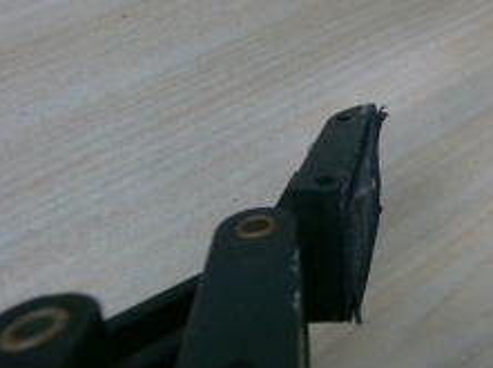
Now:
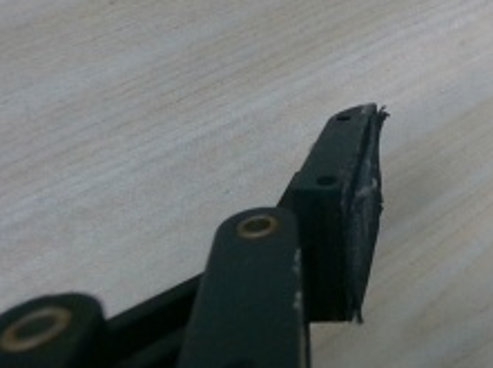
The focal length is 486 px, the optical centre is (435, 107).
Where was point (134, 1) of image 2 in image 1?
[146, 14]
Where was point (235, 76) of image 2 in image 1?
[243, 87]
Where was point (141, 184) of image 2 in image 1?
[152, 192]
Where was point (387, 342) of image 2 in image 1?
[392, 346]
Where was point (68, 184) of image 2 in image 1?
[82, 192]
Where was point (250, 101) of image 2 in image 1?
[258, 111]
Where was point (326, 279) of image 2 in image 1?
on the gripper
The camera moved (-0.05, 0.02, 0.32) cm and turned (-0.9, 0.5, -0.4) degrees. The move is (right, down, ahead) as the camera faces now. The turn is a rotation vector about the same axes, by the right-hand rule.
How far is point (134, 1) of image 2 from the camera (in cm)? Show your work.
In image 1: (146, 14)
Lens distortion: small
Without the rotation = (146, 14) rotated by (0.9, -0.5, 0.4) degrees = (140, 4)
Shift in x = 140 - 134 = 6 px, too small to triangulate
Depth by eye ~ 13.6 cm
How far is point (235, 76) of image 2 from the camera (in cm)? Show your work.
In image 1: (243, 87)
Lens distortion: small
Without the rotation = (243, 87) rotated by (0.9, -0.5, 0.4) degrees = (238, 78)
Shift in x = 238 - 235 = 3 px, too small to triangulate
Depth by eye ~ 13.7 cm
